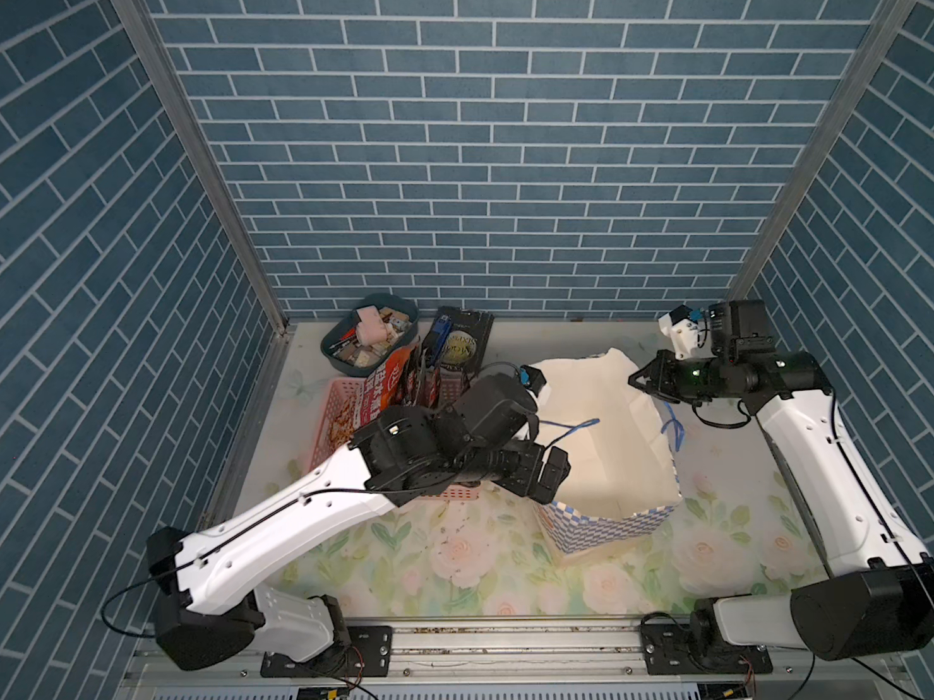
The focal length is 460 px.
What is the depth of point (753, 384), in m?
0.530
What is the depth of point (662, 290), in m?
1.211
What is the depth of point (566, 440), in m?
0.641
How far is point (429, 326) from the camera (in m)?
1.206
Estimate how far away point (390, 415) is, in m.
0.439
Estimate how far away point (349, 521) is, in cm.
42.0
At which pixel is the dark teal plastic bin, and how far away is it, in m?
(346, 346), 1.143 m
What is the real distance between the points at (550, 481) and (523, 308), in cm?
75.7
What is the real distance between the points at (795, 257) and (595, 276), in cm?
42.5
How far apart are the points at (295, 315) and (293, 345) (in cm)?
12.9
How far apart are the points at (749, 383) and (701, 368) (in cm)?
11.0
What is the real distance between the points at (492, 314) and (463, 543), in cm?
59.9
